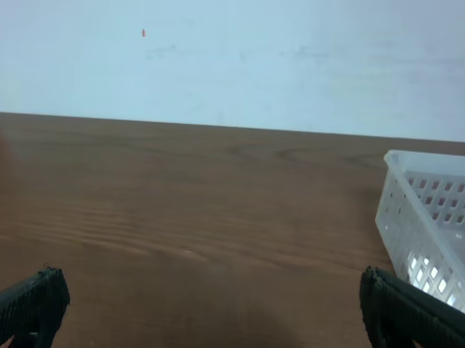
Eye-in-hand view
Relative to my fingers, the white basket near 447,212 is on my right.
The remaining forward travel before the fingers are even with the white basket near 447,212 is 23.9 centimetres.
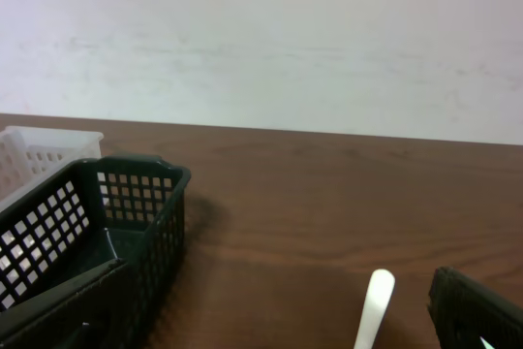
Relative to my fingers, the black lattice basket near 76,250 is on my left.
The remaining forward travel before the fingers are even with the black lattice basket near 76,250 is 18.2 centimetres.
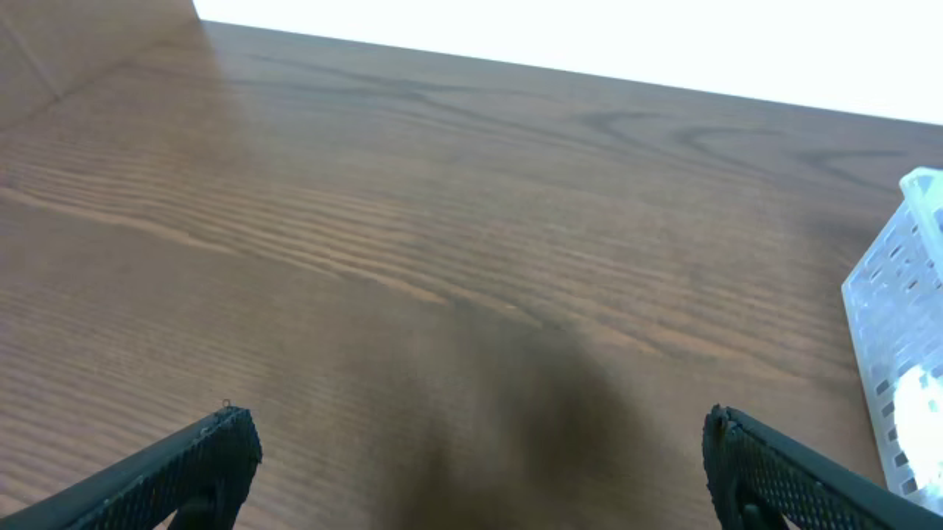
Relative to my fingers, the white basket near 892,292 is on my right.
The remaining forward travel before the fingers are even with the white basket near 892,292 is 17.0 centimetres.
